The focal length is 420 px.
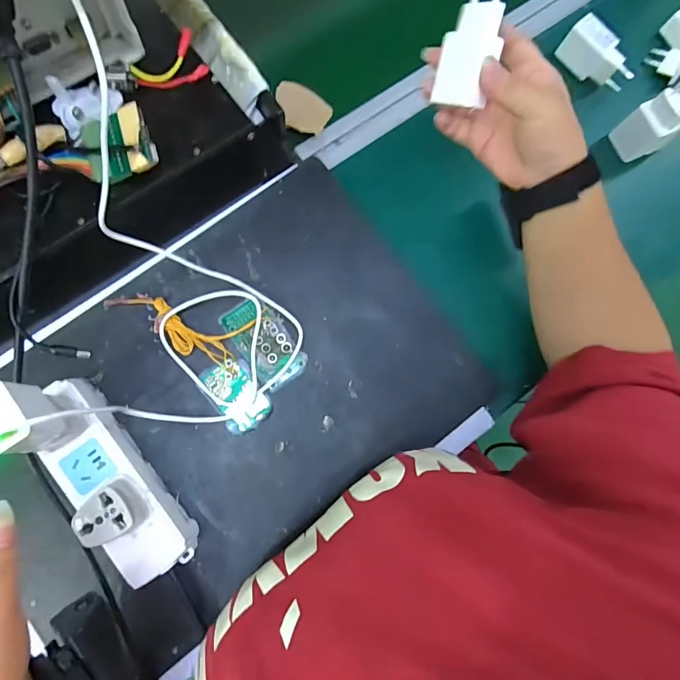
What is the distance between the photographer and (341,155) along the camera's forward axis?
1.429ft

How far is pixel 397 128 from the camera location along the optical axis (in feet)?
1.40

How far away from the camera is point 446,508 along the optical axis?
24.0 centimetres

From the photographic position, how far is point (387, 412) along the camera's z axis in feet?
1.26

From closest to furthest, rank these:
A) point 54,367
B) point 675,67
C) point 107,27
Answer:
point 107,27
point 54,367
point 675,67

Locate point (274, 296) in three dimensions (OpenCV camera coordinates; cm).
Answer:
(-6.4, -4.2, 39.3)

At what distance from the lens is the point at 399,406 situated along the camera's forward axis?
0.39 meters

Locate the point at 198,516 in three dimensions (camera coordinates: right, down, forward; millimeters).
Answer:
(-123, 153, 352)

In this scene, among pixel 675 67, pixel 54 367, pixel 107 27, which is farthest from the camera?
pixel 675 67

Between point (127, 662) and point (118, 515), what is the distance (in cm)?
13.3

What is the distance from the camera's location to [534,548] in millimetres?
192

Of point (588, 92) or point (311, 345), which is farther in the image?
point (588, 92)

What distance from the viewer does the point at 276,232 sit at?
0.40m

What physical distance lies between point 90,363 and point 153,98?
224 millimetres

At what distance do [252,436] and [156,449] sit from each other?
3.24 inches

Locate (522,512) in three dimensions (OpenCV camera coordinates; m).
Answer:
(0.094, 0.090, 0.221)

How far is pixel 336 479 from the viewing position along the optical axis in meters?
0.37

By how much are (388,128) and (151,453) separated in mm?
385

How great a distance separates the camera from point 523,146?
0.34 m

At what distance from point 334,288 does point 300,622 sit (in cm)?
26.8

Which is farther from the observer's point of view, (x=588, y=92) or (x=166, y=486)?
(x=588, y=92)

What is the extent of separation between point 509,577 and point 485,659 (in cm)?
3.4
